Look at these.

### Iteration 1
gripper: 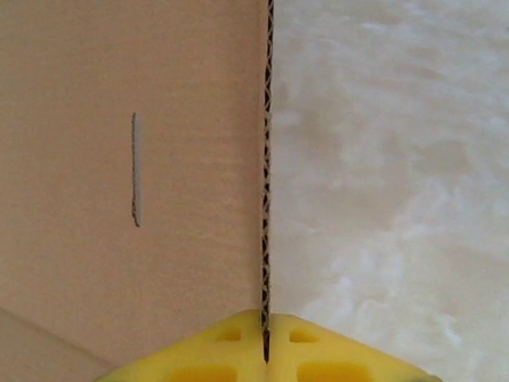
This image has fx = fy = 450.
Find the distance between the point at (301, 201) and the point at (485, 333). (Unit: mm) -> 130 mm
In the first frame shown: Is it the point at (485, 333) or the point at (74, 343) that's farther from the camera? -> the point at (485, 333)

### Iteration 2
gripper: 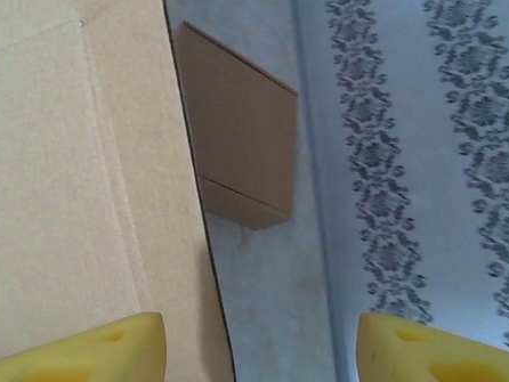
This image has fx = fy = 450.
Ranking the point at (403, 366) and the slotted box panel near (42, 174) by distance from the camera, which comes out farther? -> the slotted box panel near (42, 174)
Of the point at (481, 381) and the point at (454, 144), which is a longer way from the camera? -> the point at (454, 144)
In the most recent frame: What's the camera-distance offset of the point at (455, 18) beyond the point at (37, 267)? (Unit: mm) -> 289 mm
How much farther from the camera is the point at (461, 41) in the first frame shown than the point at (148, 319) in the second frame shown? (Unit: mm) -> 217 mm
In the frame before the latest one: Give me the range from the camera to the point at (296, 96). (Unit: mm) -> 299 mm
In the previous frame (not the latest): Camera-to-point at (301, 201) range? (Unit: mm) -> 281 mm
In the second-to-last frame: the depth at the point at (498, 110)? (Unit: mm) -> 291 mm
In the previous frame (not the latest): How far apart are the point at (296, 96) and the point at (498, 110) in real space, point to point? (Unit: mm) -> 133 mm
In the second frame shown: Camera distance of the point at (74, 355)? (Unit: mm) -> 74 mm
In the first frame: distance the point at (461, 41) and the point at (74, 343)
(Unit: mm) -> 301 mm
